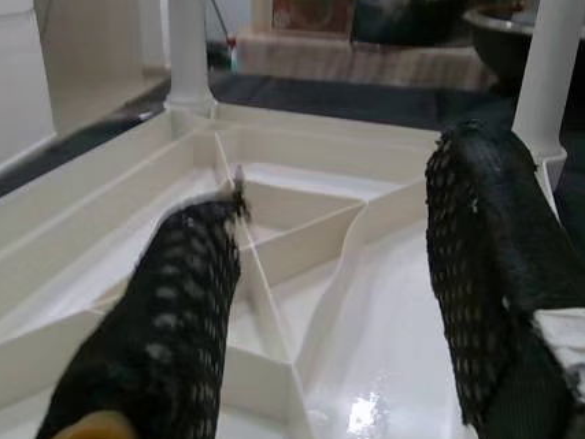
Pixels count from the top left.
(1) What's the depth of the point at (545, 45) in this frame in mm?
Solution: 405
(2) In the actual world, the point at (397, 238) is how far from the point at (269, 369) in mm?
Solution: 157
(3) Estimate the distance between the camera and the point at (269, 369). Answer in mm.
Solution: 213
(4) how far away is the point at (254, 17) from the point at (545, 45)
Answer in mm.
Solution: 822
